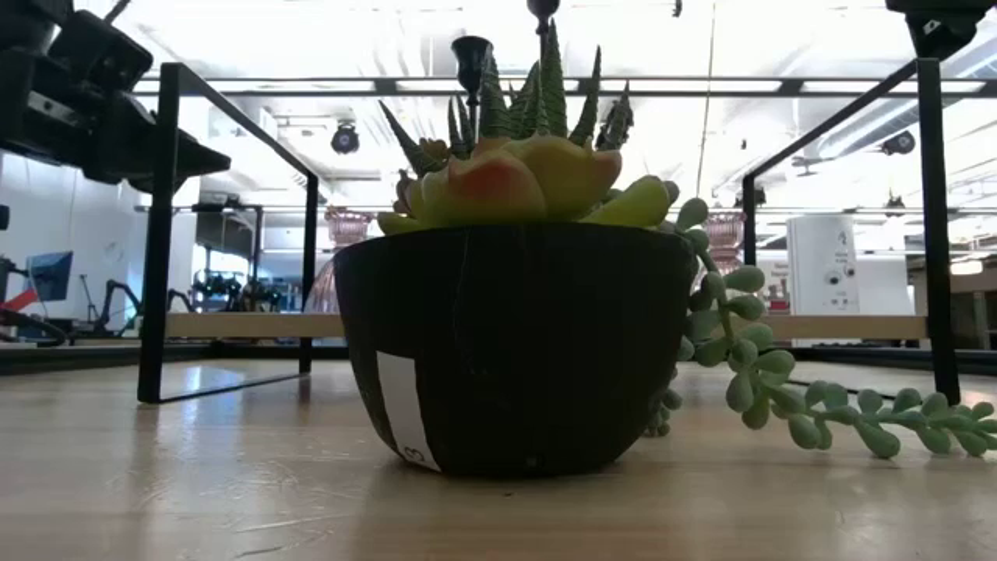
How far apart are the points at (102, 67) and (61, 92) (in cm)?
3.5
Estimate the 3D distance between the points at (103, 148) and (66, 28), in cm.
9.2
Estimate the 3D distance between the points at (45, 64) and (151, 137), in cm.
7.6
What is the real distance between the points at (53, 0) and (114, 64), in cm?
7.5
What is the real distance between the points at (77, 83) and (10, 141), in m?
0.09
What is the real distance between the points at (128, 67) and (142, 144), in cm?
7.5
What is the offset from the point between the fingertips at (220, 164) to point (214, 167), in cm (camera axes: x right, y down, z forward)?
-0.2, 0.3, -0.5
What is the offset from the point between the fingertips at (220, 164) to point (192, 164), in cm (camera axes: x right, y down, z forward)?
-1.6, 0.2, -1.0
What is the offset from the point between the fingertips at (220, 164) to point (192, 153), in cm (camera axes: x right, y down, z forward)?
-1.5, -0.6, -1.0
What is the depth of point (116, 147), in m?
0.37
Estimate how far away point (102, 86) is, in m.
0.39
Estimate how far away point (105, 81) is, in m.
0.39
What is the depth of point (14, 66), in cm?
29.5
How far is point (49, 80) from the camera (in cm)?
33.0
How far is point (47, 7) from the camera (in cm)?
38.9
